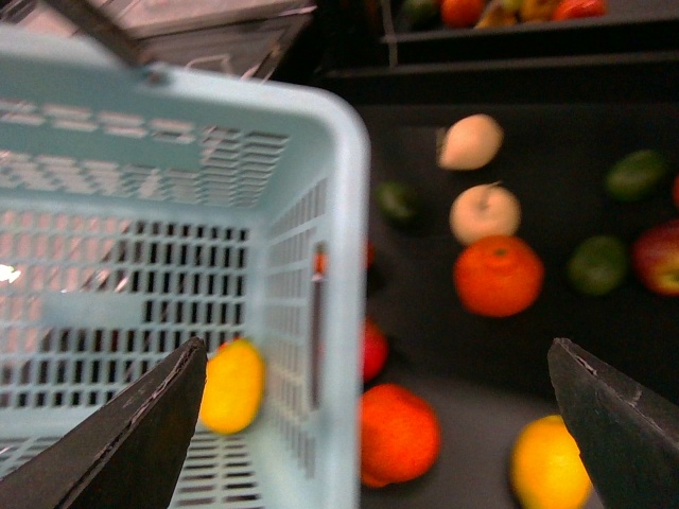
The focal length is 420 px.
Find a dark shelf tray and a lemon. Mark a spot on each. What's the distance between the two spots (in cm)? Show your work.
Dark shelf tray: pixel (445, 318), depth ≈ 53.5 cm
Lemon: pixel (233, 384), depth ≈ 37.5 cm
Difference in the image plane ≈ 23.0 cm
Depth difference = 53.5 − 37.5 = 16.0 cm
Distance = √(difference in the image plane² + depth difference²) = √(23.0² + 16.0²) = 28.0 cm
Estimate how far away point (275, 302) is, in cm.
38.7
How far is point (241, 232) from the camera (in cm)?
43.2
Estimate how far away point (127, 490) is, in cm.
7.0
